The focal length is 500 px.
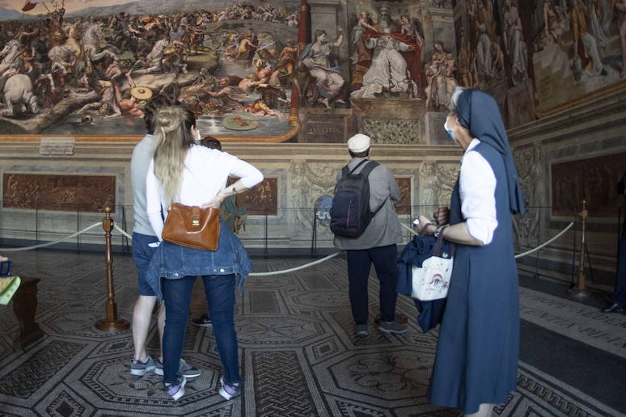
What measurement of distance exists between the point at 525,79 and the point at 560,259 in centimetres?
323

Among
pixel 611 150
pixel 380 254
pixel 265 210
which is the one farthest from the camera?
pixel 265 210

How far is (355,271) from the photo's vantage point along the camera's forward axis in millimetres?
4520

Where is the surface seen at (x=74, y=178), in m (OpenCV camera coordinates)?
(-5.63, -0.72, 11.24)

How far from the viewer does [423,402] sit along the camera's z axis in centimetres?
330

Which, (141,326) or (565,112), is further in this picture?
(565,112)

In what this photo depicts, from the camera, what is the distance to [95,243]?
10.7m

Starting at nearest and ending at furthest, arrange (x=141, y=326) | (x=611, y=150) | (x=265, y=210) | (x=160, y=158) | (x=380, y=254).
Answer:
(x=160, y=158), (x=141, y=326), (x=380, y=254), (x=611, y=150), (x=265, y=210)

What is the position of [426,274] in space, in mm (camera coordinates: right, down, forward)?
(483, 273, 2306)

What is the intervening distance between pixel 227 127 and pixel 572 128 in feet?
22.1

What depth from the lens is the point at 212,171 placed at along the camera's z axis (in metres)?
2.74

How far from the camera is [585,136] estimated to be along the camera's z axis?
8030 mm

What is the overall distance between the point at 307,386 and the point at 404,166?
8.78 m

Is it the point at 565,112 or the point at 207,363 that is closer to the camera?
the point at 207,363

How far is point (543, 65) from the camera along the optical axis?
8691mm

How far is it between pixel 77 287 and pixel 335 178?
6.28 meters

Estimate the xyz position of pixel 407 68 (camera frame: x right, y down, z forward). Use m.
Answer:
(2.17, -3.33, 11.70)

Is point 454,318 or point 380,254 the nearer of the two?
point 454,318

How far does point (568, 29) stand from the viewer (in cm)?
788

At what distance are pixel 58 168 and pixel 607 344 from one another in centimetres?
1097

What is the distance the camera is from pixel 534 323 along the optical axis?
5286 mm

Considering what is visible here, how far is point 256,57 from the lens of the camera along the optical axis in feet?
36.8

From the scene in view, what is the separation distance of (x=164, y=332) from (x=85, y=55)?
10455 millimetres
